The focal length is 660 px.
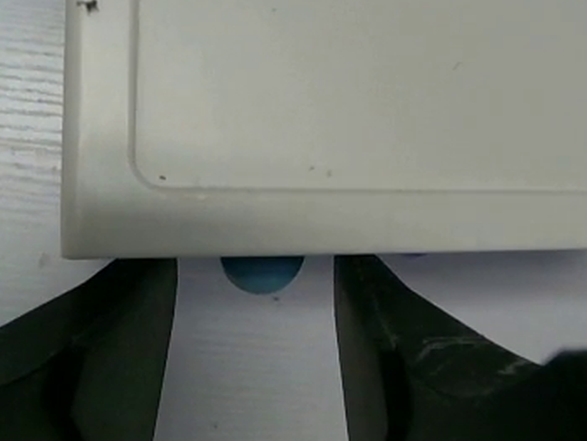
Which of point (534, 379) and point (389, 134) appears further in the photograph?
point (389, 134)

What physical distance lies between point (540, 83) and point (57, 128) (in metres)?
0.19

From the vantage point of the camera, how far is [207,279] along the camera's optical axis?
26.0 cm

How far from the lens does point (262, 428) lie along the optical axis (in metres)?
0.27

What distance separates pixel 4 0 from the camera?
238 mm

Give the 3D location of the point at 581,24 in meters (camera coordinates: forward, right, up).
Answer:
(0.115, 0.051, 0.035)

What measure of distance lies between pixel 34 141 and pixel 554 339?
23.9cm

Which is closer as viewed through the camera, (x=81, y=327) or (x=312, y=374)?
(x=81, y=327)

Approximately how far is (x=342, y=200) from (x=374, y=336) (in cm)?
2.1

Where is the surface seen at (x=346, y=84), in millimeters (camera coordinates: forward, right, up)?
(104, 8, 22)

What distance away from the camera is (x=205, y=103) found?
0.321 feet

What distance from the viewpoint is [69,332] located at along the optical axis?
8.9 cm

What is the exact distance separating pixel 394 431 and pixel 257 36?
0.197ft

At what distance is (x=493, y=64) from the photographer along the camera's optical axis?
110 millimetres

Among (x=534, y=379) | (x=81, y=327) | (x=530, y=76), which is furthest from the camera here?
(x=530, y=76)

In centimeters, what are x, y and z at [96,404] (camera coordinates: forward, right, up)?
(9.6, -2.8, -2.6)

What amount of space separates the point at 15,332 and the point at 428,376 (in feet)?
0.18

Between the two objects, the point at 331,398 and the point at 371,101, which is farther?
the point at 331,398

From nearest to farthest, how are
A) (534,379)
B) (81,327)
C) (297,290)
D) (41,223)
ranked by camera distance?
(534,379), (81,327), (41,223), (297,290)

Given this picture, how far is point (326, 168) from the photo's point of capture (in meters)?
0.10

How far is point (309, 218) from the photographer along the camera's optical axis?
10.2 cm

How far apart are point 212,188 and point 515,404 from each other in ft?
0.21

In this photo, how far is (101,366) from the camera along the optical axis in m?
0.10
